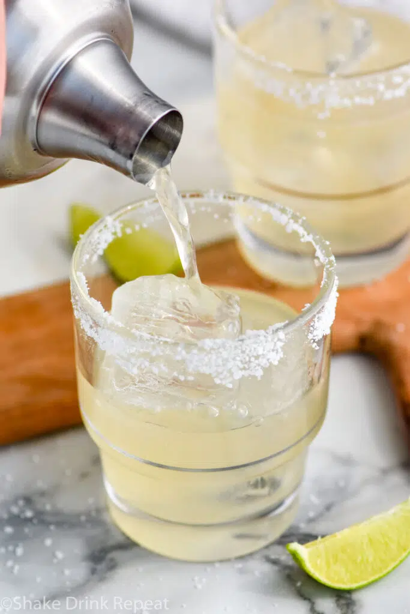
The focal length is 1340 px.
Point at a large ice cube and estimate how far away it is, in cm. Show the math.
Location: (174, 326)
Opposite edges: (145, 407), (193, 279)
Apparent size = sqrt((193 - 145)^2 + (407 - 279)^2) = 137 px
True size: about 4.4 cm
Depth = focal length * true size / apparent size = 1340 * 4.4 / 137 = 43.0 cm
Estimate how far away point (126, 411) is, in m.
0.427
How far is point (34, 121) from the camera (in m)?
0.402
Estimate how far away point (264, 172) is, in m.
0.556
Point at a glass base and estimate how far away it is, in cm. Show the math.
Location: (202, 533)
Opposite edges: (119, 528), (283, 532)
Apparent size = sqrt((283 - 119)^2 + (532 - 528)^2) = 164 px
True size: about 5.6 cm
Depth = focal length * true size / apparent size = 1340 * 5.6 / 164 = 45.8 cm
